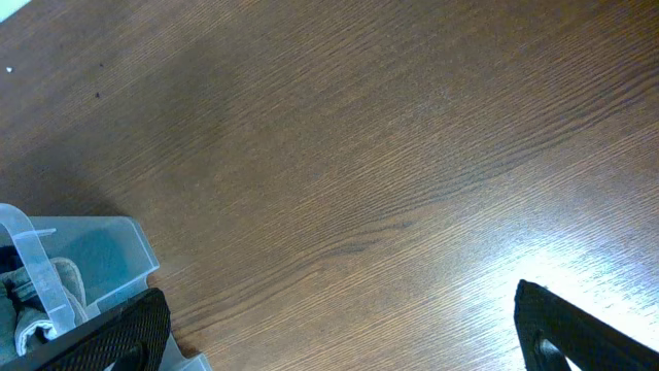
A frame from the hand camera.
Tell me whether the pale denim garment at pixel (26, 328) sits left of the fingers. Yes
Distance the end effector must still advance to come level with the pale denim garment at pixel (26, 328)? Approx. 10.2 centimeters.
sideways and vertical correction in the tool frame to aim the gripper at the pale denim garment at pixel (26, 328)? Left: 21.8 centimeters, down: 12.3 centimeters.
